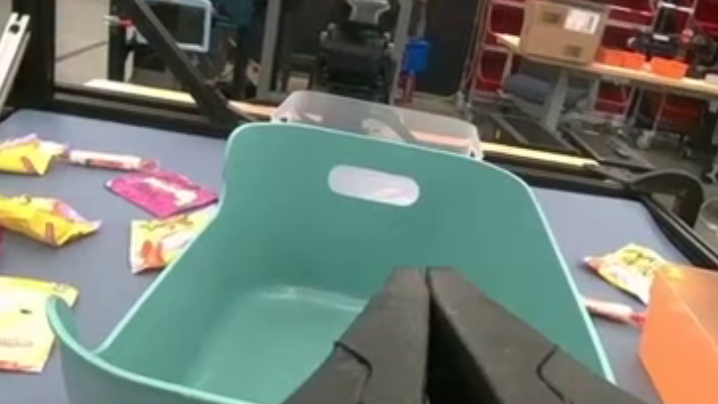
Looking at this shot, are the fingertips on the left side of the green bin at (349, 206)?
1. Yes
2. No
2
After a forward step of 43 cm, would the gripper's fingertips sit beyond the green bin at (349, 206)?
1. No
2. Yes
2
